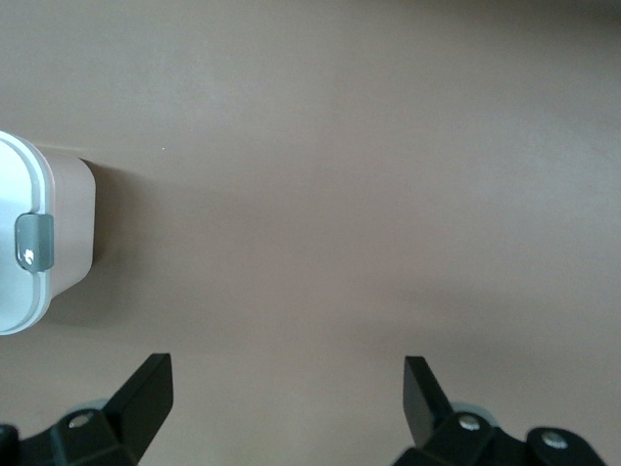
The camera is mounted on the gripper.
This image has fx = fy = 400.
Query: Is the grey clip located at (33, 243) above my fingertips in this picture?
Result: yes
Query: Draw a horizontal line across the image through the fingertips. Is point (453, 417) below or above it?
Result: below
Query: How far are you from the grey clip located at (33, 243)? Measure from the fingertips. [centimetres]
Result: 42.0
